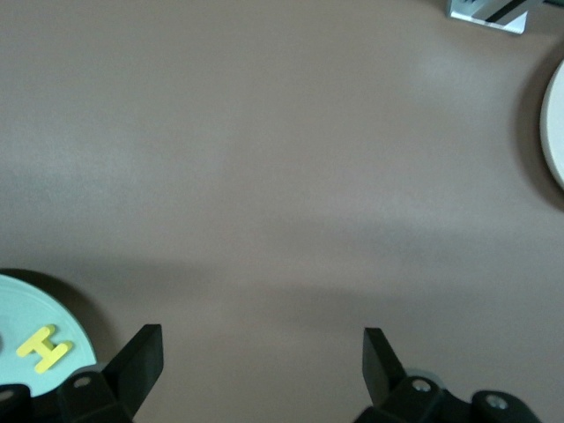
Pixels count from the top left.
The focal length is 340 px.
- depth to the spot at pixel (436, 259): 34.2 centimetres
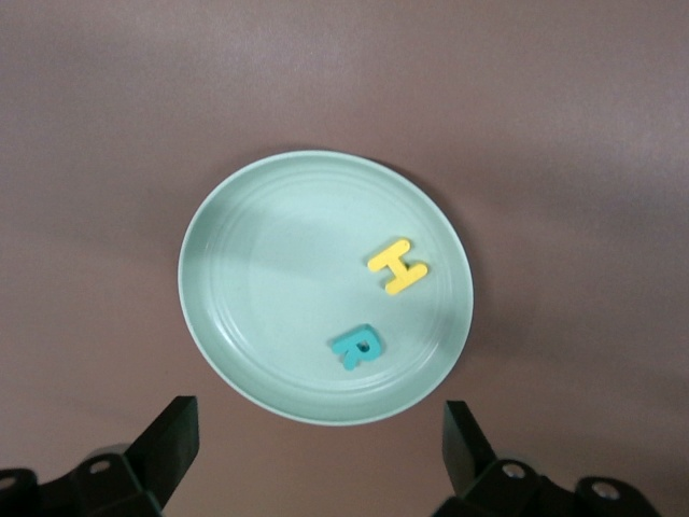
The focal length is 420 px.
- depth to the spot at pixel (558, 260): 27.3 centimetres
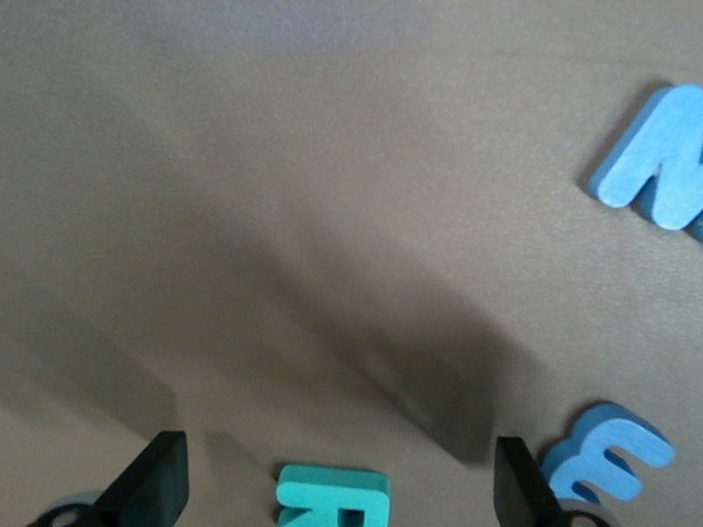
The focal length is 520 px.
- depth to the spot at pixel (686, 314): 13.4 centimetres
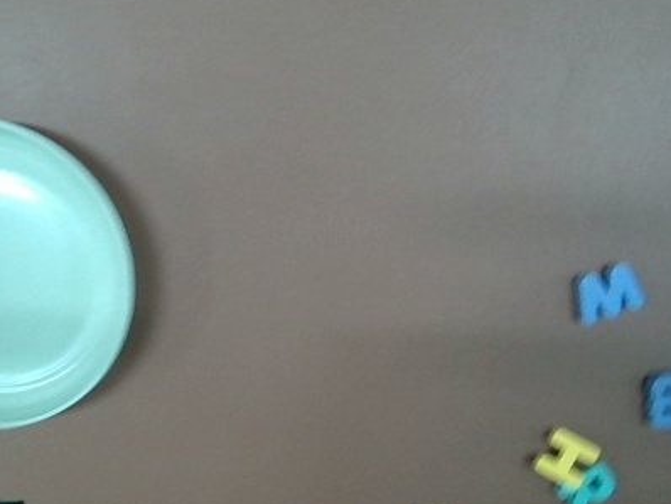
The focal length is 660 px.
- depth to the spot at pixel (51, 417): 42.6 centimetres
